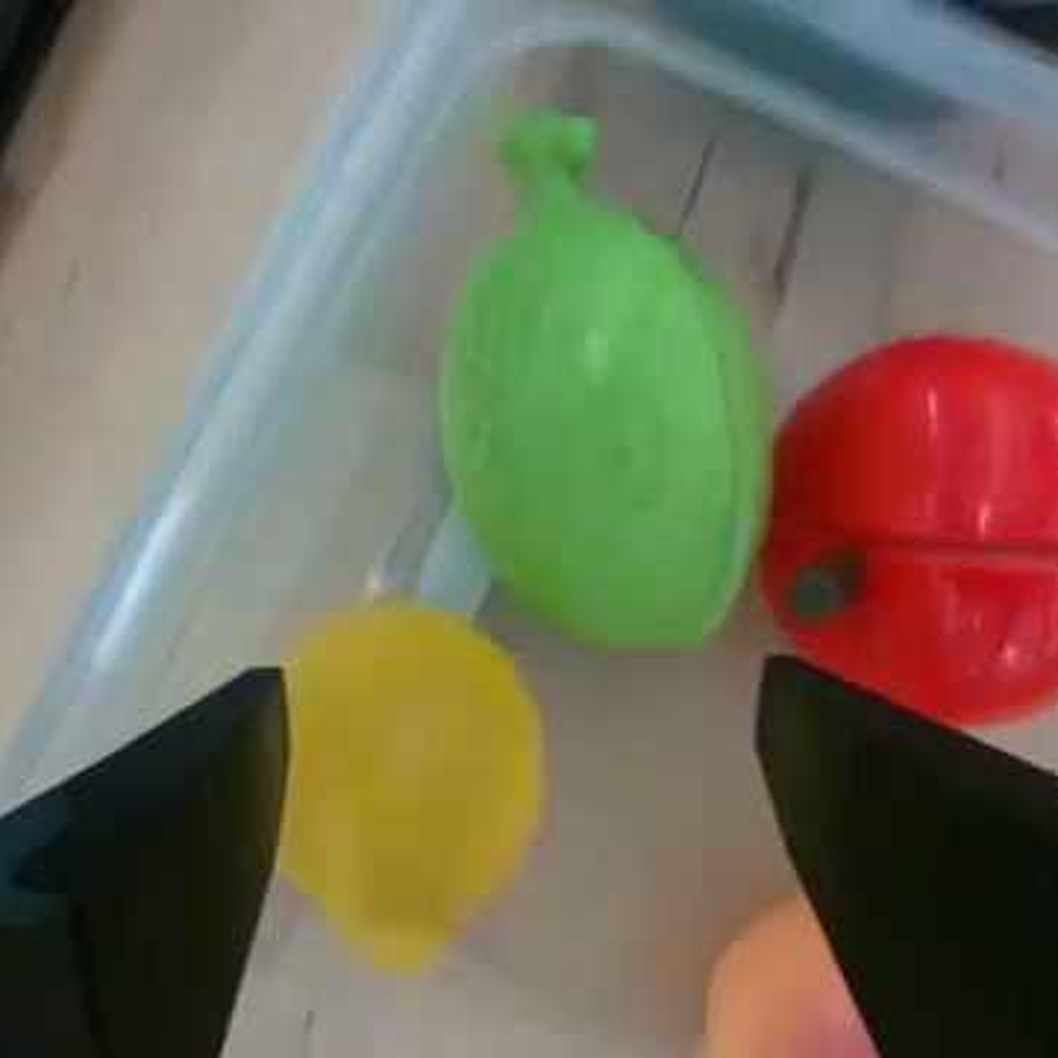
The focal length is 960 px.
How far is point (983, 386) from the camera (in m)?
0.13
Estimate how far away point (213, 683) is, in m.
0.17
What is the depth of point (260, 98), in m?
0.18
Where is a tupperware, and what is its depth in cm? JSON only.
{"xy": [1024, 216], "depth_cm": 18.9}
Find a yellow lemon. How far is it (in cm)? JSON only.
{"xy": [415, 745], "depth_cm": 12.8}
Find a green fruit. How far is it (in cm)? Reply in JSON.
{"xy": [606, 386], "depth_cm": 12.8}
